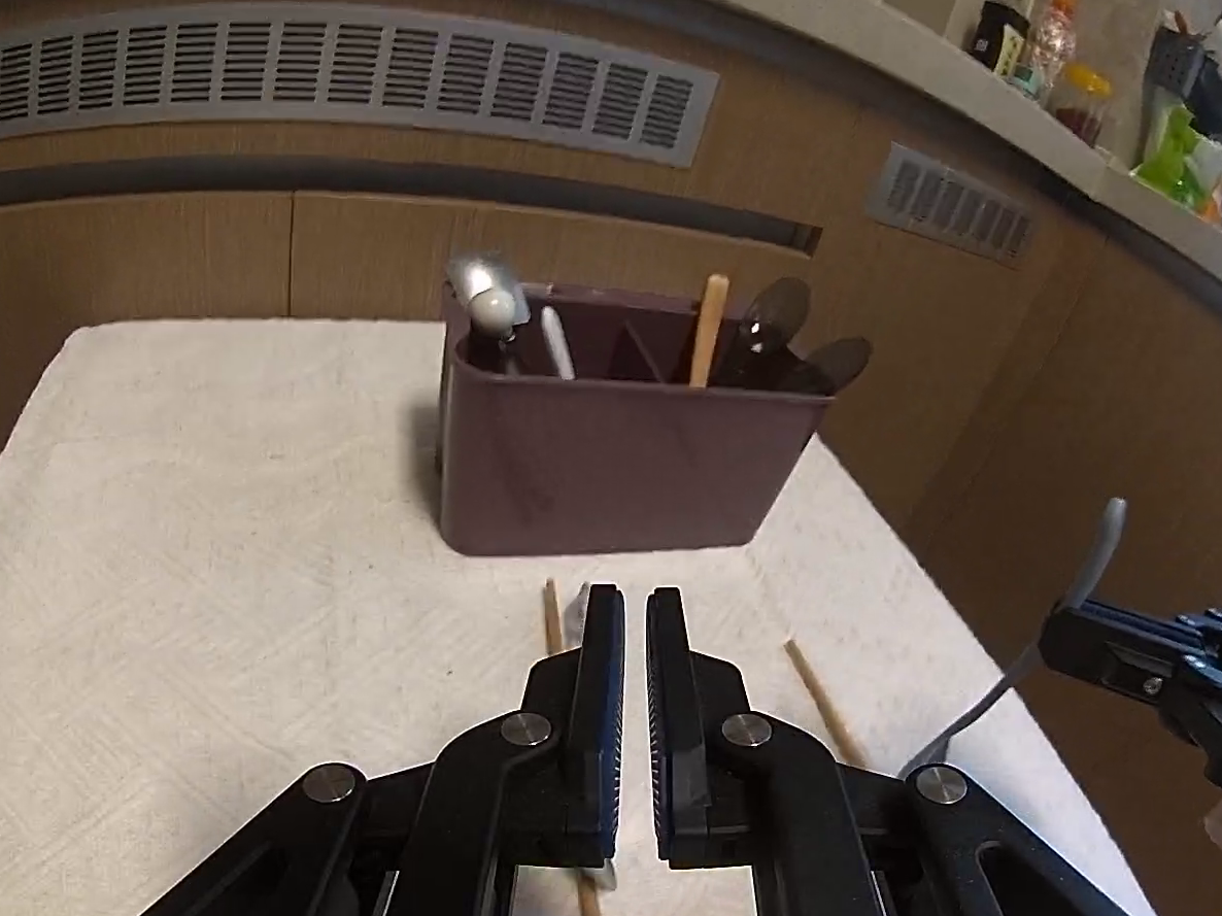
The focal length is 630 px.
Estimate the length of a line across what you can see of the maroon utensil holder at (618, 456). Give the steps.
Physical size ~ 13.3 cm
Edge pixels: (634, 293), (634, 550)
Apparent size = 550 - 293 = 257 px
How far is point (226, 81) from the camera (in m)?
0.297
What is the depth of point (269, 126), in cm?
32.9
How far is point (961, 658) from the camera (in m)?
0.319
